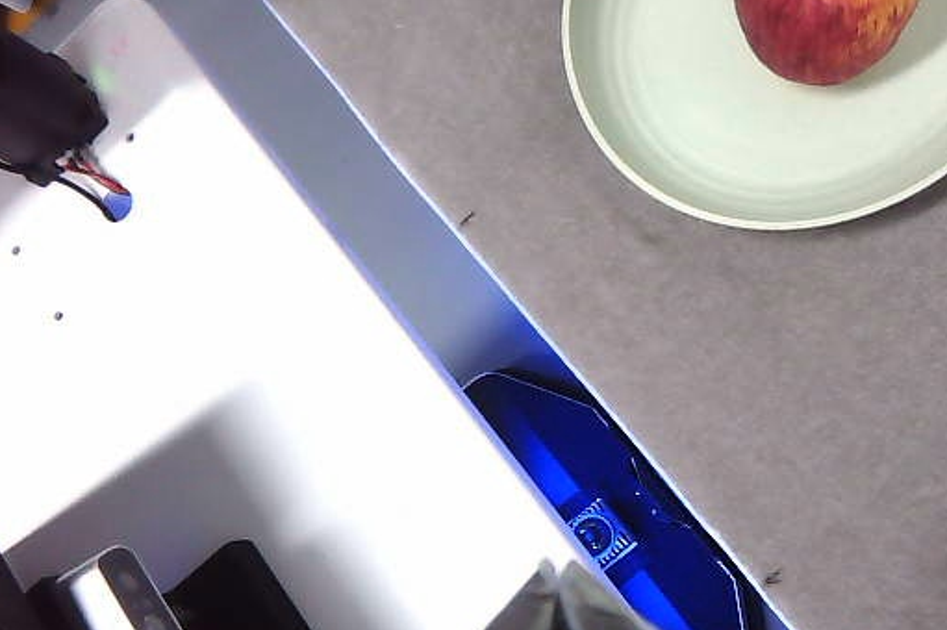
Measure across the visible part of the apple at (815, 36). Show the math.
Actual size ≈ 6.0 cm
Edges: (745, 36), (899, 36)
Size in the image = 899 - 745 = 154 px
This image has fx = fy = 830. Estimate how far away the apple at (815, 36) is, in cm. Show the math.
Depth = focal length × actual size / size in the image = 830 × 6.0 / 154 = 32.3 cm
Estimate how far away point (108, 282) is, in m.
0.442
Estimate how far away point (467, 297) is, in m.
1.238
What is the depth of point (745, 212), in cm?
36.4
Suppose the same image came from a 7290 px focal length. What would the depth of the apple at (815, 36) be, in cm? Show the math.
Depth = focal length × actual size / size in the image = 7290 × 6.0 / 154 = 284.0 cm
